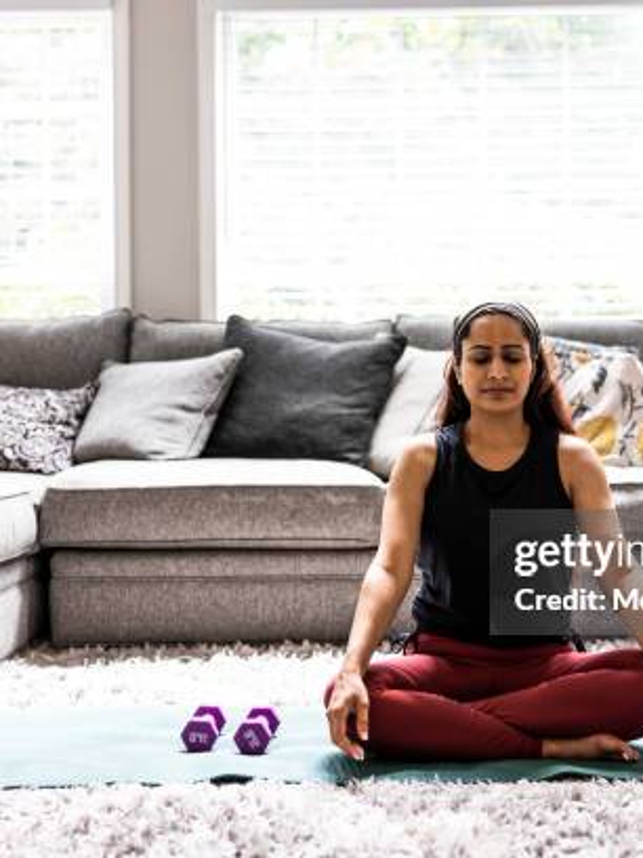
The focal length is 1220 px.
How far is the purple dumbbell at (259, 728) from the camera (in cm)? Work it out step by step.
Edge pixels: (256, 706), (256, 756)
Actual size ≈ 8.3 cm
Size in the image = 756 - 706 = 50 px
Depth = focal length * actual size / size in the image = 1220 * 8.3 / 50 = 202.5 cm
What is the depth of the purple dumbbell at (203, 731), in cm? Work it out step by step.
Edge pixels: (217, 705), (189, 753)
Actual size ≈ 9.3 cm
Size in the image = sqrt((217 - 189)^2 + (753 - 705)^2) = 56 px
Depth = focal length * actual size / size in the image = 1220 * 9.3 / 56 = 202.6 cm
